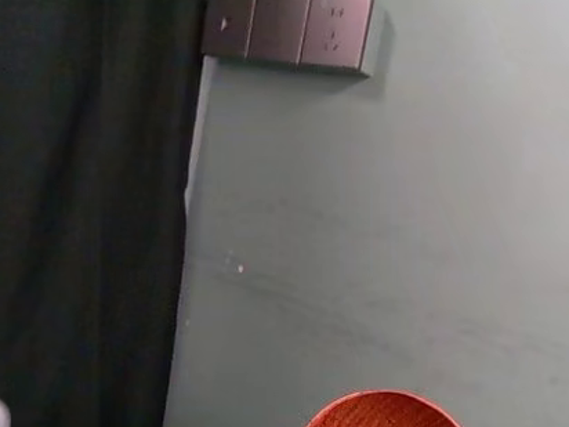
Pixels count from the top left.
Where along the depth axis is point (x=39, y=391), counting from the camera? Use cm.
roughly 82.9 cm

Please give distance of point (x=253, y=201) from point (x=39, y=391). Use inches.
roughly 16.9 in

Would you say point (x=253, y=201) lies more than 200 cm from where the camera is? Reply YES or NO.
NO

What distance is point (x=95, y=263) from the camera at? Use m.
roughly 0.822 m

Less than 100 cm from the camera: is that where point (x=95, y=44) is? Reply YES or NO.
YES

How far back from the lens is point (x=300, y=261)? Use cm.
roughly 75.5 cm

